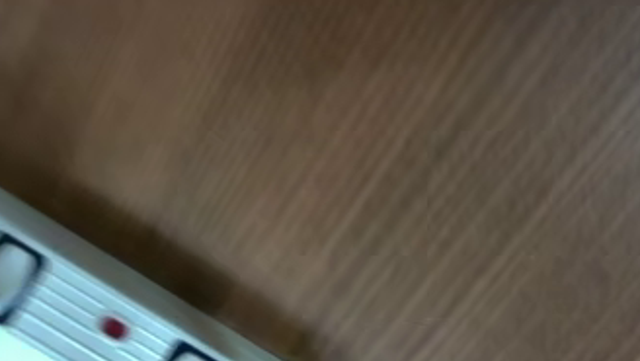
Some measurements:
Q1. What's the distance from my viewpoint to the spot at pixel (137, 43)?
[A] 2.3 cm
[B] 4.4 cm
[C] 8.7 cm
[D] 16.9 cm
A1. [D] 16.9 cm

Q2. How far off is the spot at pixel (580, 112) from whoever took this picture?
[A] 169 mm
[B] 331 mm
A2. [A] 169 mm

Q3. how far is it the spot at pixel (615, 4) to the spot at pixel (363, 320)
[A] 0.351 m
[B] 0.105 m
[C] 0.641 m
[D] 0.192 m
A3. [B] 0.105 m

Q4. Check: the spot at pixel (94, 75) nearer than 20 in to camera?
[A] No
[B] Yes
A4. [B] Yes

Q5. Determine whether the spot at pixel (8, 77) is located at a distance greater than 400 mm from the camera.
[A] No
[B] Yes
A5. [A] No

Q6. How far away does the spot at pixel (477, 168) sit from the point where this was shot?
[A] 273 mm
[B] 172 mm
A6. [B] 172 mm

